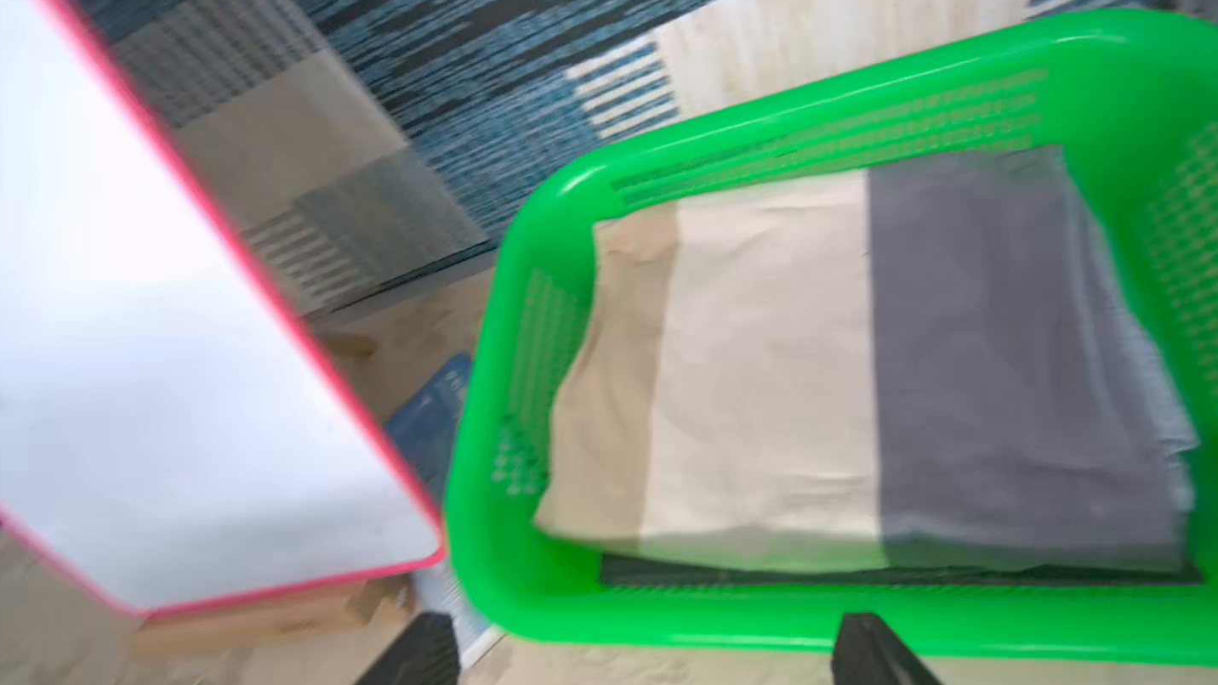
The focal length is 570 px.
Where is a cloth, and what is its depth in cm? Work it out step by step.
Location: (867, 379)
Edge pixels: (863, 170), (864, 568)
Span in pixels = √((864 - 863)² + (568 - 170)²) = 398 px
True span ≈ 20.5 cm
Distance from the camera = focal length × true span / span in pixels = 570 × 20.5 / 398 = 29.4 cm
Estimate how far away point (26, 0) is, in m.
0.19
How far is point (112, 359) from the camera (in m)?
0.27
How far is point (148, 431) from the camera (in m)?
0.30
